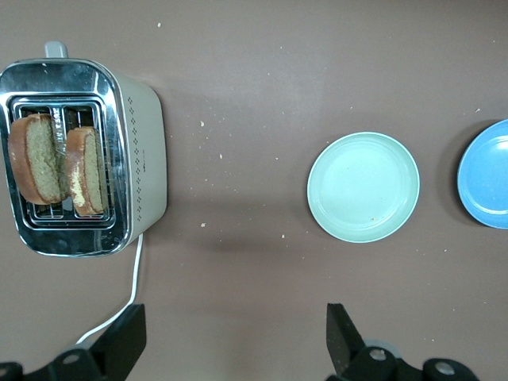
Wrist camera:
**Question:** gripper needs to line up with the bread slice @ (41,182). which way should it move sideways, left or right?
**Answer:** left

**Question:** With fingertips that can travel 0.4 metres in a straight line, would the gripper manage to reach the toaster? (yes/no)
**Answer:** Yes.

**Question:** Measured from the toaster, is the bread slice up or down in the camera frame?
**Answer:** down

